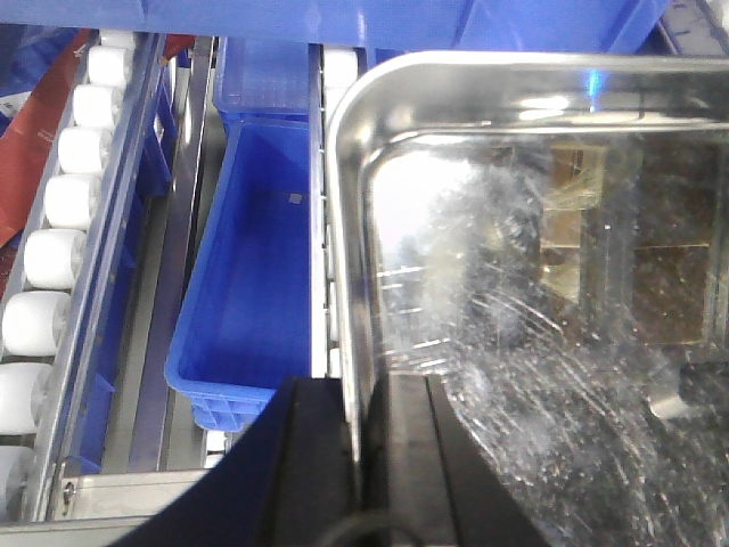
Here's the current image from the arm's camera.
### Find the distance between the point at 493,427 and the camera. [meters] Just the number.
0.186

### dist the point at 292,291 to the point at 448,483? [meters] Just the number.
0.769

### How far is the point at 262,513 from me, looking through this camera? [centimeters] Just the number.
7.2

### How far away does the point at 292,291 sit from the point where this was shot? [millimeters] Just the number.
843

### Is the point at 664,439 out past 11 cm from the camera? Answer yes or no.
yes

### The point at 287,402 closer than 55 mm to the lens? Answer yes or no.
no

